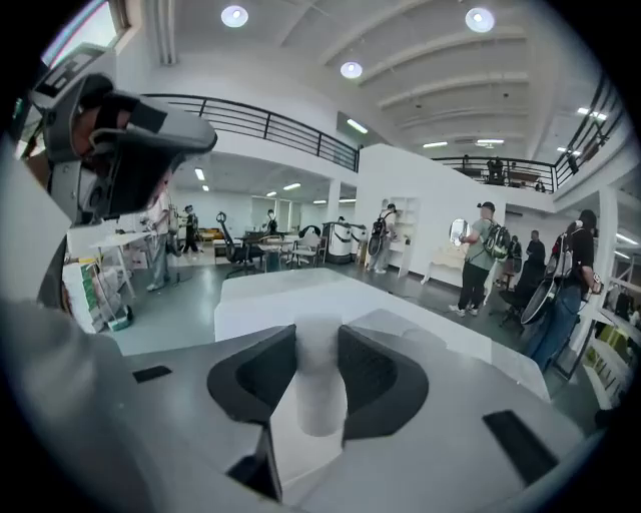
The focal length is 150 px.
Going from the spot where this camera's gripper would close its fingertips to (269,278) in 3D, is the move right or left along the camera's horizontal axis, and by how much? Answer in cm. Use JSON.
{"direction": "left", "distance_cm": 25.2}

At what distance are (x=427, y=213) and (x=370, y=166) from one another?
2.17 m

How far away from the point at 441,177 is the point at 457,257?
1.69 metres

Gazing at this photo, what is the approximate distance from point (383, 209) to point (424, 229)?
107.2 centimetres

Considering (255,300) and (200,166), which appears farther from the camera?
(200,166)

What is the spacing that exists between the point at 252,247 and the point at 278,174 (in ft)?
9.64

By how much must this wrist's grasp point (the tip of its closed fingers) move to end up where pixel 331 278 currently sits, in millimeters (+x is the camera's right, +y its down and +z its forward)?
(61, 82, 728)

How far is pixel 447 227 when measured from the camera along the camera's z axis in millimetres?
2563

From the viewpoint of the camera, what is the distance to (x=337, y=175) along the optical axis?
3.93m

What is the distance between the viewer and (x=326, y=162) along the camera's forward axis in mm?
3631

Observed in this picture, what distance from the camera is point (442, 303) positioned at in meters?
1.99

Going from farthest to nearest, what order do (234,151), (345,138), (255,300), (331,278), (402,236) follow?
1. (345,138)
2. (402,236)
3. (234,151)
4. (331,278)
5. (255,300)

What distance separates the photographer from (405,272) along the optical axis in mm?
3174

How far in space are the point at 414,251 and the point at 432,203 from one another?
44.70 inches

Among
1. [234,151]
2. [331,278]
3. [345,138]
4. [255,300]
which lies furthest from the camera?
[345,138]

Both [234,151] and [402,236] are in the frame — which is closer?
[234,151]

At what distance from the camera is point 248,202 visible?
648.3cm

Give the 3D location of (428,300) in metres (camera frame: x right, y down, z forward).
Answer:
(1.726, 0.748, 2.095)

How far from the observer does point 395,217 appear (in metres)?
3.21

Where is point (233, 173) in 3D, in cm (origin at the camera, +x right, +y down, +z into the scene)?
(-263.9, -241.8, 389.5)

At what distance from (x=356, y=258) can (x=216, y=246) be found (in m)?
3.20

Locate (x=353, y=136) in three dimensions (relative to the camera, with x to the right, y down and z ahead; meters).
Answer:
(1.356, -5.000, 5.453)

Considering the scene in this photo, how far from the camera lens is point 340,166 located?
3.90 meters

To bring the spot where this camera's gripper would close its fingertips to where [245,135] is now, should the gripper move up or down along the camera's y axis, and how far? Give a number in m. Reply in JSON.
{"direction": "up", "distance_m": 2.418}

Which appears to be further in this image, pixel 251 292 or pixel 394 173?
pixel 394 173

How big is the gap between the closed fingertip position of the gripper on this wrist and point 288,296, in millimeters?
492

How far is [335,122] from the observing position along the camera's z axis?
3.69 metres
